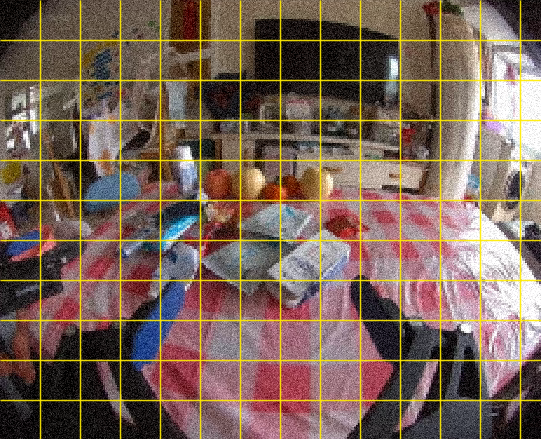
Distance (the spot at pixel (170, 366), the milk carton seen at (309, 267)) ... 21.1 centimetres.
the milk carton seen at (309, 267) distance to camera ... 26.0 centimetres.
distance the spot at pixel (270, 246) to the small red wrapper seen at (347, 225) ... 15.1 centimetres.
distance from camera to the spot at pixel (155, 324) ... 7.2 centimetres.
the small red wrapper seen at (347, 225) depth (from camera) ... 36.2 centimetres.
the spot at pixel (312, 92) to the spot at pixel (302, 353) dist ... 170.9 centimetres.
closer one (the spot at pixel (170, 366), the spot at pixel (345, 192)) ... The spot at pixel (170, 366).
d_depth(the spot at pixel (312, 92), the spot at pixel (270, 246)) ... 108.0 centimetres.
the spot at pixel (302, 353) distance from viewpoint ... 18.8 centimetres.
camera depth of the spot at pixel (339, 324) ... 21.7 centimetres.
